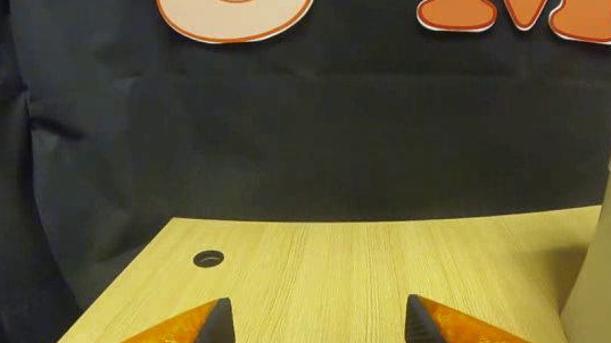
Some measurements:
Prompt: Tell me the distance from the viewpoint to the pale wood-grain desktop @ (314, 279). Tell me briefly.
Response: 0.512 m from the camera.

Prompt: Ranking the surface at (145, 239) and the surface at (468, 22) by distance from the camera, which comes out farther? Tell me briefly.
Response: I think the surface at (145, 239).

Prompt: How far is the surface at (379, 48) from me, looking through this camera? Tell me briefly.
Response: The surface at (379, 48) sits about 0.458 m away.

